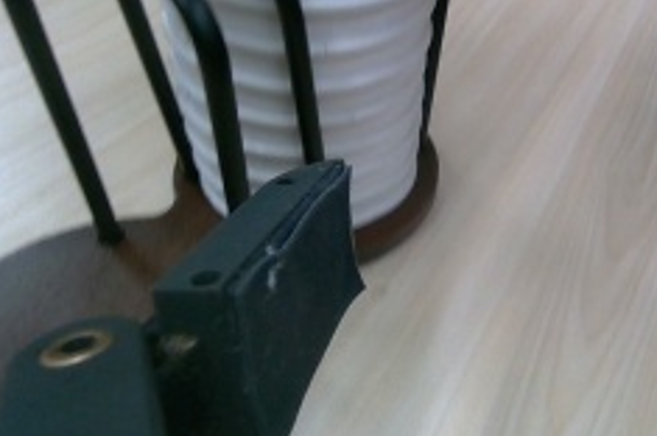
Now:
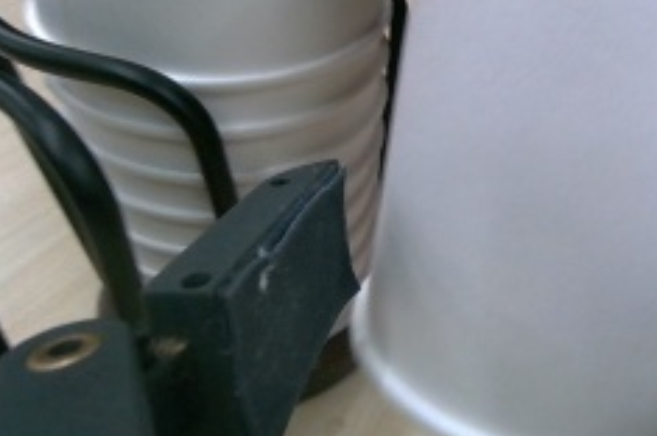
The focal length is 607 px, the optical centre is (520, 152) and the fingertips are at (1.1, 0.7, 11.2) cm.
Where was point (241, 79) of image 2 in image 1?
out of view
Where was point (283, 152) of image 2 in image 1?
[353, 32]
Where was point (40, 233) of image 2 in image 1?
[136, 109]
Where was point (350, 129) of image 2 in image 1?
[408, 14]
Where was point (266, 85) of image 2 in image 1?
out of view
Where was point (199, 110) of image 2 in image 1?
out of view
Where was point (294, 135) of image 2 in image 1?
[363, 17]
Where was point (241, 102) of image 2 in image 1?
out of view
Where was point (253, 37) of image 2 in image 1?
out of view
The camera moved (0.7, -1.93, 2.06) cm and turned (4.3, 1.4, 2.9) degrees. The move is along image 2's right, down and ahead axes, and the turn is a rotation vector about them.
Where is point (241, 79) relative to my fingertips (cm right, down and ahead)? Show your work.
Same point in image 1: out of view, so can't triangulate
Estimated depth ≈ 13.7 cm
Right of the camera = (x − centre x) × depth ÷ focal length = (241 − 520) × 13.7 ÷ 607 = -6.3 cm
Down from the camera = (y − centre y) × depth ÷ focal length = (79 − 152) × 13.7 ÷ 607 = -1.6 cm
Offset = (right, down, depth) − fingertips = (-6.3, -1.6, 13.7) − (1.1, 0.7, 11.2) = (-7.4, -2.3, 2.5) cm
Between the fingers? no
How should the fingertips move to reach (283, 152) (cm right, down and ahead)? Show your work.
Same point in image 1: (353, 32)
Lens distortion: small
Corrected for the turn = (353, 32) rotated by (-4.3, -1.4, -2.9) degrees = (334, 87)
Shift in y = 87 − 152 = -65 px
Pixels from centre = 87 − 152 = -65 px
Depth = (focal length × move down − pixels from centre × move ahead) ÷ shift = (607 × (-1.93) − (-65) × 2.06) ÷ (-65) = (-1171.51 − (-133.9)) ÷ (-65) = -1037.61 ÷ (-65) = 16.0 cm
Right of the camera = (x − centre x) × depth ÷ focal length = (283 − 520) × 16.0 ÷ 607 = -6.2 cm
Down from the camera = (y − centre y) × depth ÷ focal length = (152 − 152) × 16.0 ÷ 607 = 0.0 cm
Offset = (right, down, depth) − fingertips = (-6.2, 0.0, 16.0) − (1.1, 0.7, 11.2) = (-7.3, -0.7, 4.8) cm
Between the fingers? no
